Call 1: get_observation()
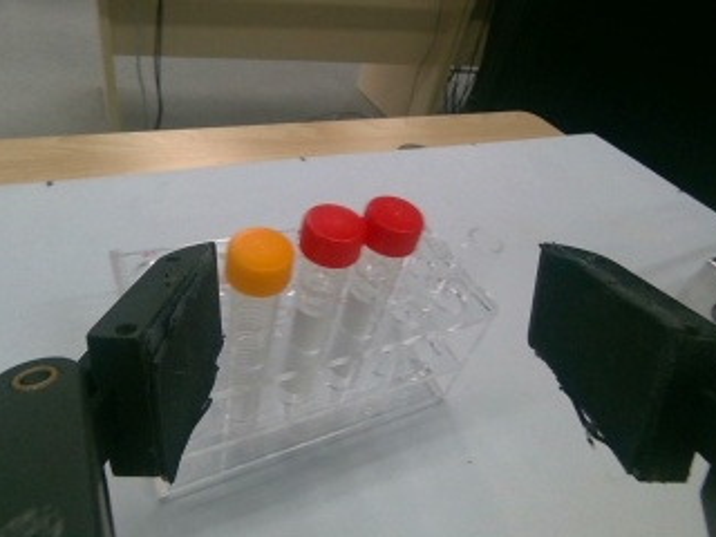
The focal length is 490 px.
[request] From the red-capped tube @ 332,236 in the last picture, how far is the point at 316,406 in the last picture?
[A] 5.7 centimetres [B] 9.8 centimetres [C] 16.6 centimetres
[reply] [B]
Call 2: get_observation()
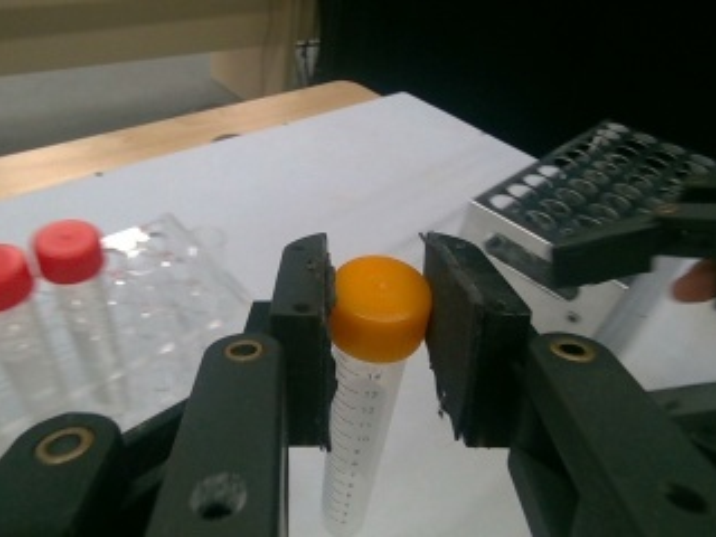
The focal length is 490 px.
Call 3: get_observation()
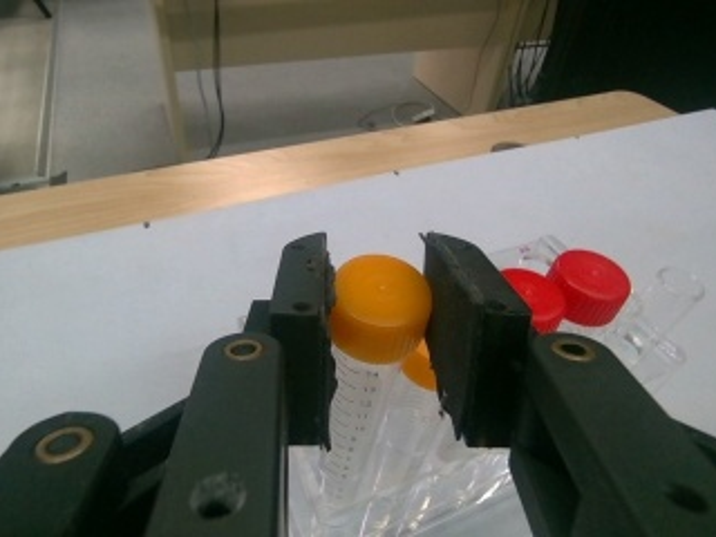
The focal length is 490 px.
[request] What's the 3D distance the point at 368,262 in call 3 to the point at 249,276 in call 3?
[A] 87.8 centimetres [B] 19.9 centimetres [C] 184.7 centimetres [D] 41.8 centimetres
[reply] [B]
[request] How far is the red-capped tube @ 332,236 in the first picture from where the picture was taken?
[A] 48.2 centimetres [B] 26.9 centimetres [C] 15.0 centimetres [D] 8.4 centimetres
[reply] [C]
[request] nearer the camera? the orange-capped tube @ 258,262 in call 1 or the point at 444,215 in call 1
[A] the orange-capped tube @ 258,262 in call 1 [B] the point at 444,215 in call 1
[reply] [A]
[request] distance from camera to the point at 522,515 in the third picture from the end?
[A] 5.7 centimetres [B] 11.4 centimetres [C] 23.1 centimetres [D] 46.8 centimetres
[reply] [C]
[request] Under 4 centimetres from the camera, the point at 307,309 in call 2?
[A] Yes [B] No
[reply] [B]
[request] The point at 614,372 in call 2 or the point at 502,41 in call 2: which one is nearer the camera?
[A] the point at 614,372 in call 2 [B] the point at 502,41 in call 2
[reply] [A]
